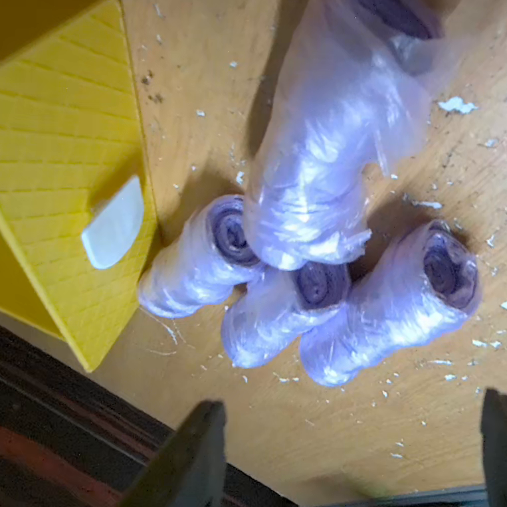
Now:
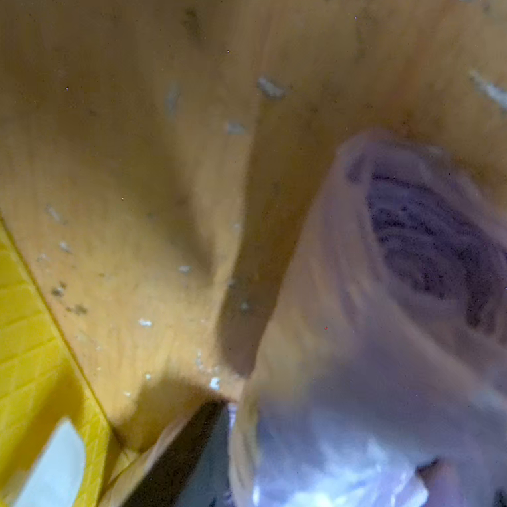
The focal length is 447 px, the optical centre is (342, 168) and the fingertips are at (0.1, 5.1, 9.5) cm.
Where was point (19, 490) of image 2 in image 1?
[101, 209]
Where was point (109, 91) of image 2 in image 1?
out of view
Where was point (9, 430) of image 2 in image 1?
[104, 166]
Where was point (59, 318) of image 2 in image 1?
[142, 105]
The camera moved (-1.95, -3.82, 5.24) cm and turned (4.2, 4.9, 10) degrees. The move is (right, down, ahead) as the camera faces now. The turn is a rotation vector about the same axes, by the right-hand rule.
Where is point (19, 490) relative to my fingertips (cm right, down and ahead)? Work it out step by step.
Same point in image 1: (101, 209)
Lens distortion: small
With the camera's turn undone = (101, 209) rotated by (-4.2, -4.9, -10) degrees = (60, 293)
Parallax in y = 293 - 490 = -197 px
Pixels from centre = 293 - 168 = 125 px
Depth = (focal length * move down - pixels from centre * move ahead) / parallax = (447 * (-3.82) - 125 * 5.24) / (-197) = (-1707.54 - 655) / (-197) = -2362.54 / (-197) = 12.0 cm
Right of the camera: about -8.7 cm
Down from the camera: about 8.1 cm
Offset = (right, down, depth) - fingertips = (-8.7, 8.1, 12.0) - (0.1, 5.1, 9.5) = (-8.8, 3.0, 2.5) cm
If I closed now, would that point be between the fingertips? no
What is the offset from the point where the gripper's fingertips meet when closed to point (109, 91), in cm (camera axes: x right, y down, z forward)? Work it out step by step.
Same point in image 1: out of view, so can't triangulate
Depth by eye: about 7.9 cm
Right of the camera = (x - centre x) * depth / focal length = (109 - 342) * 7.9 / 447 = -4.1 cm
Down from the camera = (y - centre y) * depth / focal length = (91 - 168) * 7.9 / 447 = -1.4 cm
Offset = (right, down, depth) - fingertips = (-4.1, -1.4, 7.9) - (0.1, 5.1, 9.5) = (-4.2, -6.5, -1.6) cm
If I closed now, would that point be between the fingertips? no
